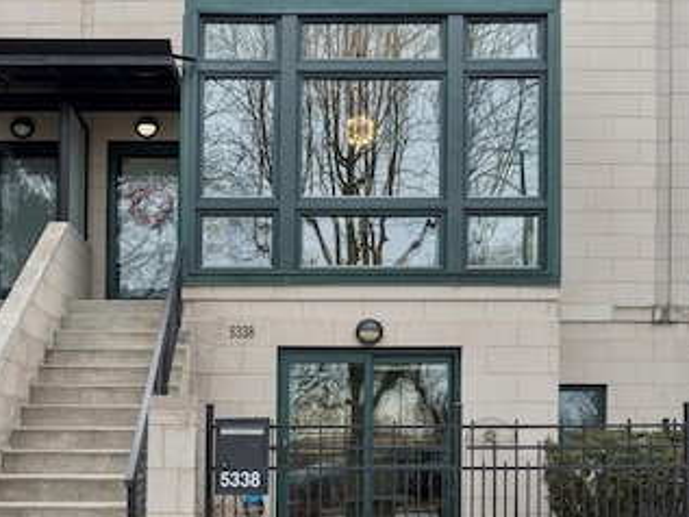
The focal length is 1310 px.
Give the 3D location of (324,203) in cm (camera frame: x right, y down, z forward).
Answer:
(-21, -58, 1381)

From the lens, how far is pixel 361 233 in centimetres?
1392

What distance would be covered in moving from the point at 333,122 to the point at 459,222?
169 centimetres

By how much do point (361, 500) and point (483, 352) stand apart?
1966 millimetres

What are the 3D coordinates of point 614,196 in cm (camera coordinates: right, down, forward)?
(325, -75, 1606)

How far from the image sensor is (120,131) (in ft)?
52.6

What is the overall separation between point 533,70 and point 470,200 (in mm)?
1529

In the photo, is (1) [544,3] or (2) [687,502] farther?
(1) [544,3]

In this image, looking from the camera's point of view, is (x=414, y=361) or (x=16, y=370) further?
(x=414, y=361)

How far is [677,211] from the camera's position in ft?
53.0

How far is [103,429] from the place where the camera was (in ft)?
37.6

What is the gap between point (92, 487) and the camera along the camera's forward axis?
1066cm

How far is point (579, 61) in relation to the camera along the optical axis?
1611 cm

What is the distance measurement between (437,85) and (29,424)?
552 cm

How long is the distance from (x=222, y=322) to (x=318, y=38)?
3188 millimetres

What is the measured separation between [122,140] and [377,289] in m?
4.20

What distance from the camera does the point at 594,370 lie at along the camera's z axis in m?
16.0

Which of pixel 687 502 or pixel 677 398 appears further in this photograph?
pixel 677 398

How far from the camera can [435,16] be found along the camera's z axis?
45.5 feet

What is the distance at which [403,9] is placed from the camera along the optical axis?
13.8 meters

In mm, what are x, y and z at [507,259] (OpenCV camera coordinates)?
(1707, 6, 13940)
